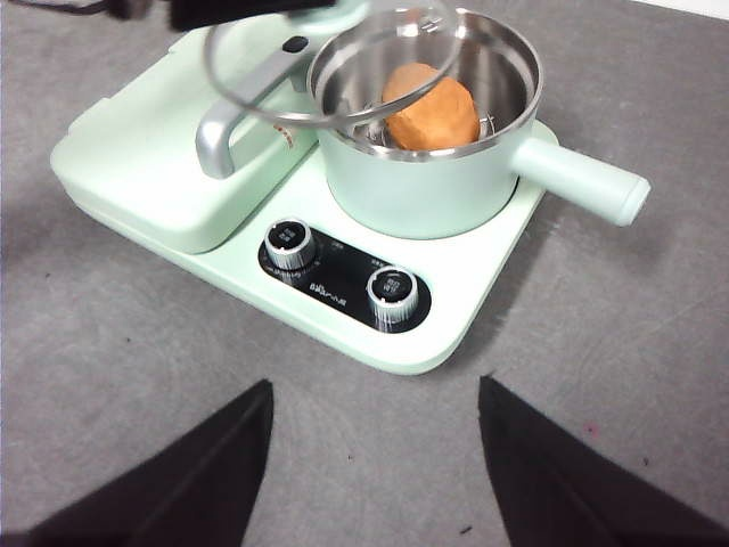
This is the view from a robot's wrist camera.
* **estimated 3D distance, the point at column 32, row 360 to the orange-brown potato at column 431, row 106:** 35.9 cm
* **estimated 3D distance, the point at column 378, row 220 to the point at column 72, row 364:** 26.2 cm
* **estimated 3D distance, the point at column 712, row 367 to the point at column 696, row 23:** 44.4 cm
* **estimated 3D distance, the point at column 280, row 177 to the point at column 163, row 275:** 13.5 cm
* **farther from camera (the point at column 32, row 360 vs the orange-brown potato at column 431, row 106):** the point at column 32, row 360
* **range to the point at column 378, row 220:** 37.1 cm
